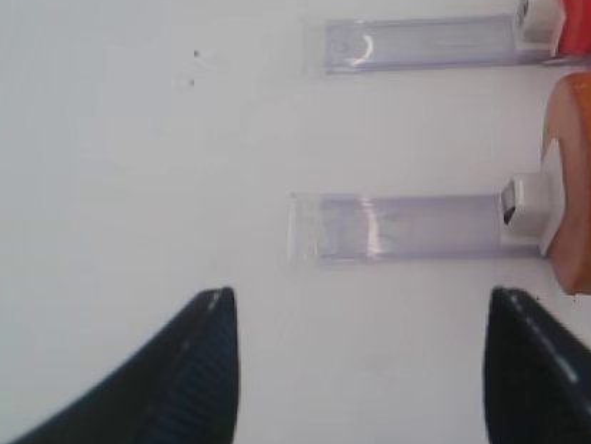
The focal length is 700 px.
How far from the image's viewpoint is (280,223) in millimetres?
365

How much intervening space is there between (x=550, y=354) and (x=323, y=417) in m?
0.247

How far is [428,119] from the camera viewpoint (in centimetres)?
37.4

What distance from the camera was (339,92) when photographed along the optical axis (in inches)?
15.32

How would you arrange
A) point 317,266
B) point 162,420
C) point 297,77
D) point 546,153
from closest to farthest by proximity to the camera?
point 162,420, point 546,153, point 317,266, point 297,77

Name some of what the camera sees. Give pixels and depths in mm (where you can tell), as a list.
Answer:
- clear plastic holder (398,227)
- bare white table (96,129): 403 mm

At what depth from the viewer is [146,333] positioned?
35.4 cm

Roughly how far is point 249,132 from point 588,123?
191 mm

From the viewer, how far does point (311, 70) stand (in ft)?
1.302

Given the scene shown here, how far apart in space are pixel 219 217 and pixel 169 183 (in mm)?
36

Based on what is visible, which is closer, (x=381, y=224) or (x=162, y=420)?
(x=162, y=420)

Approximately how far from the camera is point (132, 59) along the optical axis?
0.418 meters

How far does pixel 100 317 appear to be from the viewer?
361 mm

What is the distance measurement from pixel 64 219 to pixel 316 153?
0.137 m

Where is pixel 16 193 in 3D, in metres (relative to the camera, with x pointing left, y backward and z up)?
(0.150, -0.395, 0.016)

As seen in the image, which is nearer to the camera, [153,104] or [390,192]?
[390,192]

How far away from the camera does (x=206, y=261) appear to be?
1.192 feet

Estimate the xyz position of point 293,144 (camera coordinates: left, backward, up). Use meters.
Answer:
(0.001, -0.381, 0.042)
